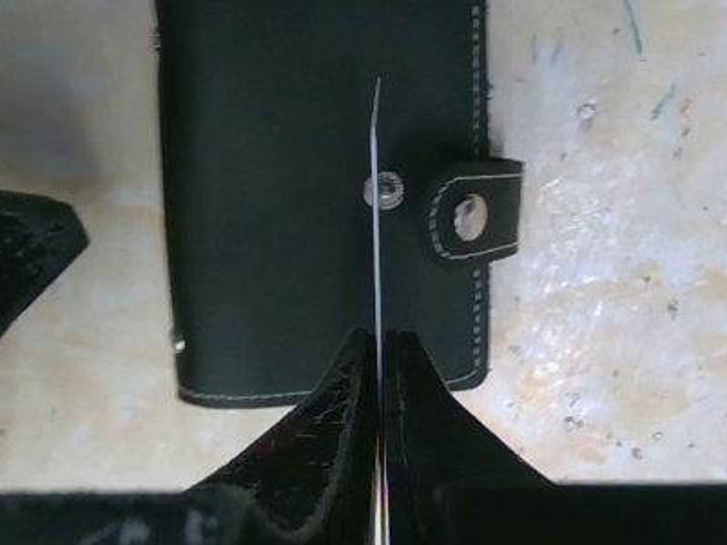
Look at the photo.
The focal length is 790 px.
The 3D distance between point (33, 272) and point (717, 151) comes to 165 mm.
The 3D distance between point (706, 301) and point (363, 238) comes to 94 mm.
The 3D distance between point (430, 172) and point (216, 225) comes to 52 mm.
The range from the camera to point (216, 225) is 188 mm.
